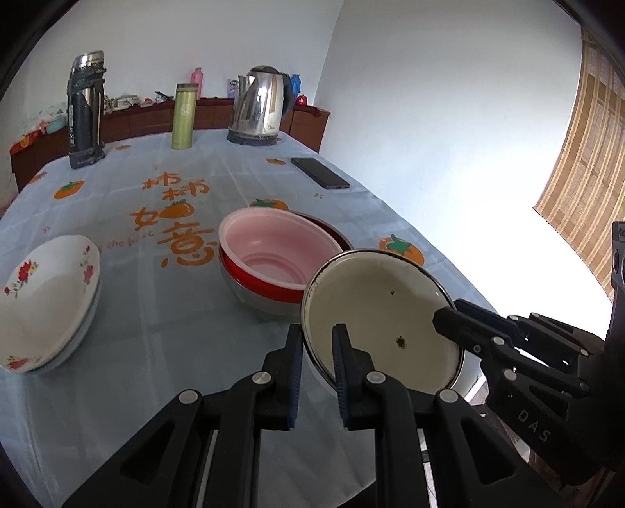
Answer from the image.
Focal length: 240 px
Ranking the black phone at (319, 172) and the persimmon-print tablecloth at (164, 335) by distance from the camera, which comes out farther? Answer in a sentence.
Ranking the black phone at (319, 172) and the persimmon-print tablecloth at (164, 335) by depth, the farther comes out as the black phone.
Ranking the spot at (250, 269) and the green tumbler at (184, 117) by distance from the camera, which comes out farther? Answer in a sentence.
Ranking the spot at (250, 269) and the green tumbler at (184, 117) by depth, the farther comes out as the green tumbler at (184, 117).
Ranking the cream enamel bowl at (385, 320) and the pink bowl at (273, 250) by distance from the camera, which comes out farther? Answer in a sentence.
Ranking the cream enamel bowl at (385, 320) and the pink bowl at (273, 250) by depth, the farther comes out as the pink bowl.
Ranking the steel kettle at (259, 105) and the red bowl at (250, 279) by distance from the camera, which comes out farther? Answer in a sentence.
Ranking the steel kettle at (259, 105) and the red bowl at (250, 279) by depth, the farther comes out as the steel kettle.
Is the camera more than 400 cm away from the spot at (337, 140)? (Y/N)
N.
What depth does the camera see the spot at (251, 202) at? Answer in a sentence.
Looking through the camera, the spot at (251, 202) is about 370 mm away.
